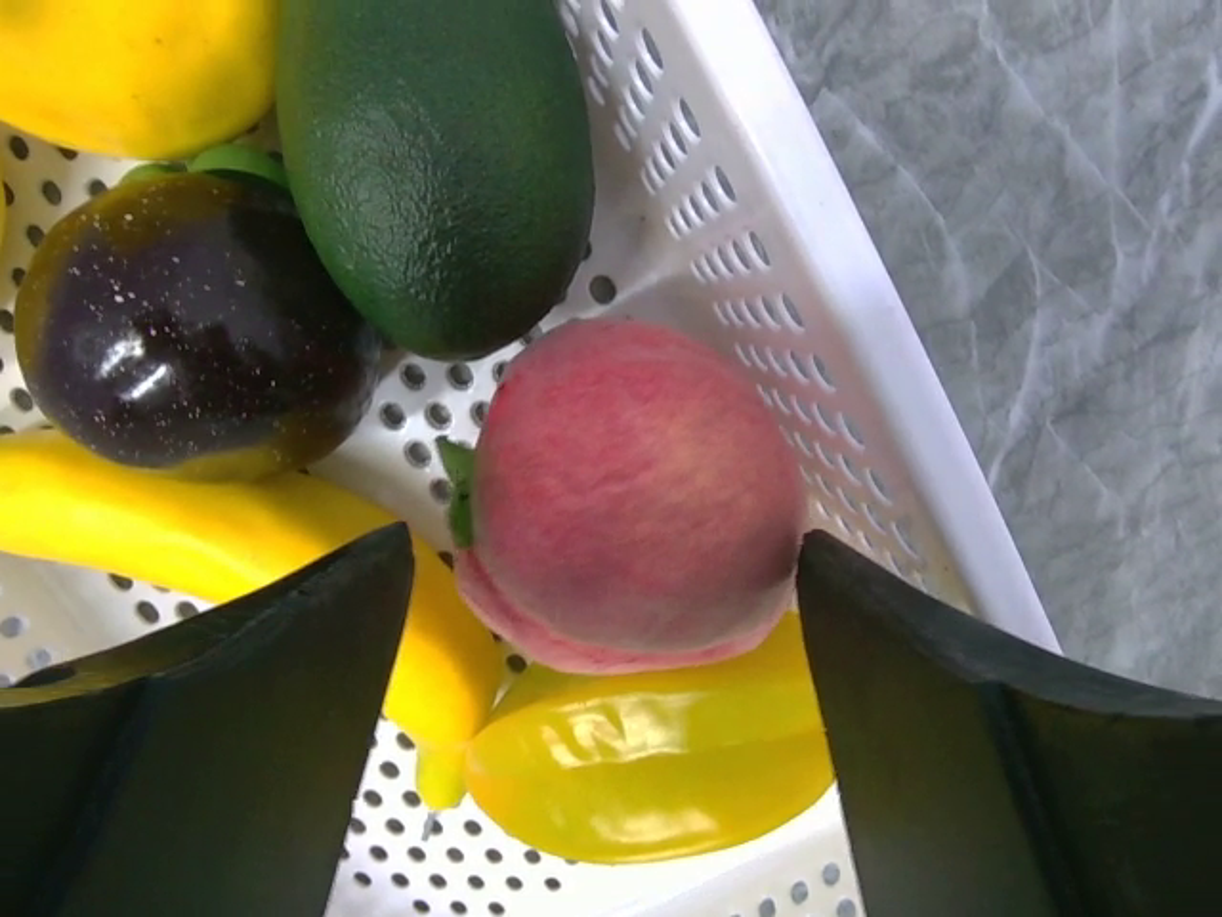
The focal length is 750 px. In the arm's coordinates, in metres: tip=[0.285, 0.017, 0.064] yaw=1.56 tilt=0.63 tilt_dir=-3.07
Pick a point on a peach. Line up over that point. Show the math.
Peach: at (631, 514)
Going straight down, the gripper lands at: (598, 547)
Gap right in the picture ≈ 0.007 m
Gap up in the picture ≈ 0.014 m
Picture right, in the arm's axes = (cos(yaw), sin(yaw)) = (cos(1.56), sin(1.56)) = (0.011, 1.000)
Picture up, in the arm's axes = (-sin(yaw), cos(yaw)) = (-1.000, 0.011)
Move = gap right × picture right + gap up × picture up = 0.007 × (0.011, 1.000) + 0.014 × (-1.000, 0.011) = (-0.014, 0.007) m
Target = tip + move = (0.285, 0.017) + (-0.014, 0.007) = (0.271, 0.024) m
Distance to move = √((-0.014)² + 0.007²) = 0.016 m
Lined up before moving (within 0.02 m)? 0.016 < 0.02, so yes
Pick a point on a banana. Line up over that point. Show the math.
Banana: at (214, 543)
Going straight down, the gripper lands at: (598, 547)
Gap right in the picture ≈ -0.090 m
Gap up in the picture ≈ -0.006 m
Picture right, in the arm's axes = (cos(yaw), sin(yaw)) = (cos(1.56), sin(1.56)) = (0.011, 1.000)
Picture up, in the arm's axes = (-sin(yaw), cos(yaw)) = (-1.000, 0.011)
Move = gap right × picture right + gap up × picture up = -0.090 × (0.011, 1.000) + (-0.006) × (-1.000, 0.011) = (0.005, -0.090) m
Target = tip + move = (0.285, 0.017) + (0.005, -0.090) = (0.290, -0.073) m
Distance to move = √(0.005² + (-0.090)²) = 0.090 m
Lined up before moving (within 0.02 m)? 0.090 ≥ 0.02, so no
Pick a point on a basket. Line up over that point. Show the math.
Basket: at (732, 239)
Going straight down, the gripper lands at: (598, 547)
Gap right in the picture ≈ 0.024 m
Gap up in the picture ≈ 0.058 m
Picture right, in the arm's axes = (cos(yaw), sin(yaw)) = (cos(1.56), sin(1.56)) = (0.011, 1.000)
Picture up, in the arm's axes = (-sin(yaw), cos(yaw)) = (-1.000, 0.011)
Move = gap right × picture right + gap up × picture up = 0.024 × (0.011, 1.000) + 0.058 × (-1.000, 0.011) = (-0.058, 0.025) m
Target = tip + move = (0.285, 0.017) + (-0.058, 0.025) = (0.227, 0.042) m
Distance to move = √((-0.058)² + 0.025²) = 0.063 m
Lined up before moving (within 0.02 m)? 0.063 ≥ 0.02, so no
